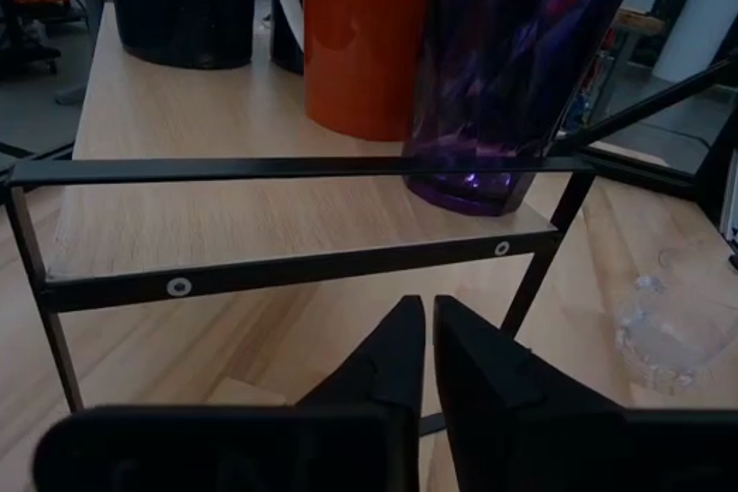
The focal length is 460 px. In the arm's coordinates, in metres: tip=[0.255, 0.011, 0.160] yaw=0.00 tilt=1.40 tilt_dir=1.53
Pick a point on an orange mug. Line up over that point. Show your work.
Orange mug: at (355, 26)
Going straight down, the gripper lands: below the image
Error right in the image ≈ -0.040 m
Error up in the image ≈ 0.182 m
Image right, in the arm's axes = (cos(yaw), sin(yaw)) = (cos(0.00), sin(0.00)) = (1.000, 0.000)
Image up, in the arm's axes = (-sin(yaw), cos(yaw)) = (0.000, 1.000)
Move = error right × image right + error up × image up = -0.040 × (1.000, 0.000) + 0.182 × (0.000, 1.000) = (-0.040, 0.182) m
Goal = tip + move = (0.255, 0.011) + (-0.040, 0.182) = (0.215, 0.193) m
Length of the move = √((-0.040)² + 0.182²) = 0.186 m
Lined up before the move (within 0.02 m)? 0.186 ≥ 0.02, so no
